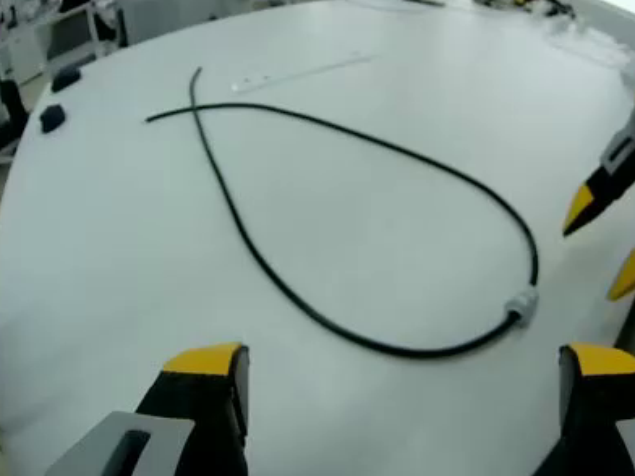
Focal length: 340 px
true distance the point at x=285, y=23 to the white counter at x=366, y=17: 24.1 cm
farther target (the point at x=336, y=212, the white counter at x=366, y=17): the white counter at x=366, y=17
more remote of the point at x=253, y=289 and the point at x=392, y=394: the point at x=253, y=289
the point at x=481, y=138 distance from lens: 39.5 cm
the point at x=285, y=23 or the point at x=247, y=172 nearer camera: the point at x=247, y=172
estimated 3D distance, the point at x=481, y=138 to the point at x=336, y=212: 23.4 cm
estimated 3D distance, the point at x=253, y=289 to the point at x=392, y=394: 13.1 cm
